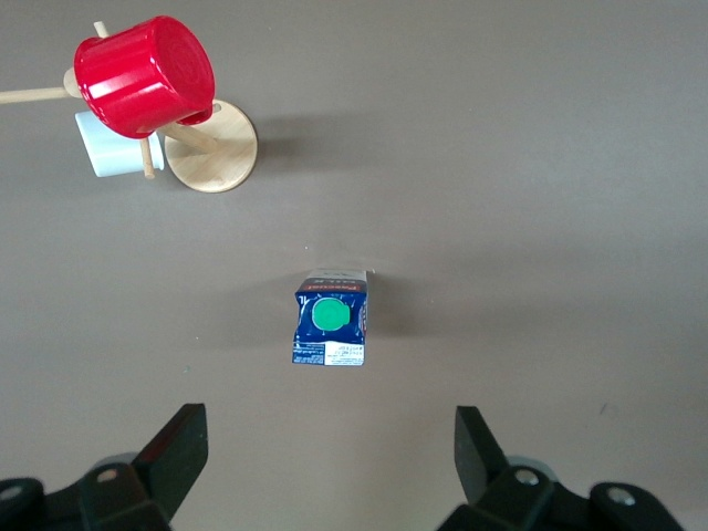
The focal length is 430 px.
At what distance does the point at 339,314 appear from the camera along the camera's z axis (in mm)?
420

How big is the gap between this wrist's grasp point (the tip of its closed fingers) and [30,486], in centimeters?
9.2

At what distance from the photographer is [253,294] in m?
0.622

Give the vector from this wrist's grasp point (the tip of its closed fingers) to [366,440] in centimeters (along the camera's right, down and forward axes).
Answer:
(2.4, 19.7, 48.6)

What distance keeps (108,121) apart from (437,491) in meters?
0.649

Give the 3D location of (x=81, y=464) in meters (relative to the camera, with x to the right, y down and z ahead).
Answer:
(-0.426, 0.299, 0.656)

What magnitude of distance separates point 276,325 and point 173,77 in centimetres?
39.4

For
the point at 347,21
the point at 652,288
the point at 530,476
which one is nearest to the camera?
the point at 530,476

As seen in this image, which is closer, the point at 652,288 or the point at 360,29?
the point at 360,29

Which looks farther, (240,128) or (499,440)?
(499,440)

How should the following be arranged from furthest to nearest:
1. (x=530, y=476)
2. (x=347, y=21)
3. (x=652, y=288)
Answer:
(x=652, y=288)
(x=347, y=21)
(x=530, y=476)

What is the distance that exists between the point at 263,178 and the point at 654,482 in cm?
75.0

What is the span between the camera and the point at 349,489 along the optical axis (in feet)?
2.168

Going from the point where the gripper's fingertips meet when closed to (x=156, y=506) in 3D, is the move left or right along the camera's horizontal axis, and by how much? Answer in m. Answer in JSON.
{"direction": "left", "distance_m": 0.032}

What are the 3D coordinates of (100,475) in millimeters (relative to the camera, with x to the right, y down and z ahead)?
(-65, 52, 108)

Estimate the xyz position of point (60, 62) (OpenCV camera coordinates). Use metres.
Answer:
(-0.405, -0.283, 0.580)

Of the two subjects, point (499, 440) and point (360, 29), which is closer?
point (360, 29)

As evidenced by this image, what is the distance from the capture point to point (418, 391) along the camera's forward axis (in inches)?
25.20

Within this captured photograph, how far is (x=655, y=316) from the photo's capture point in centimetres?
62.4

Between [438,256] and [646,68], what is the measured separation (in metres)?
0.381

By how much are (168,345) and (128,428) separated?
0.487 feet

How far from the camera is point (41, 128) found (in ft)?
1.939

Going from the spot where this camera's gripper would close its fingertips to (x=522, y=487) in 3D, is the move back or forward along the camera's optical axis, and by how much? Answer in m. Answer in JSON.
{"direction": "back", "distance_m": 0.062}

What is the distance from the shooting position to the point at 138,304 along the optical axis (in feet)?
2.047

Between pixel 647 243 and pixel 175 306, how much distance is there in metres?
0.689

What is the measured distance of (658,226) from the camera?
1.993ft

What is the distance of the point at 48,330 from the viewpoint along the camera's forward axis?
629mm
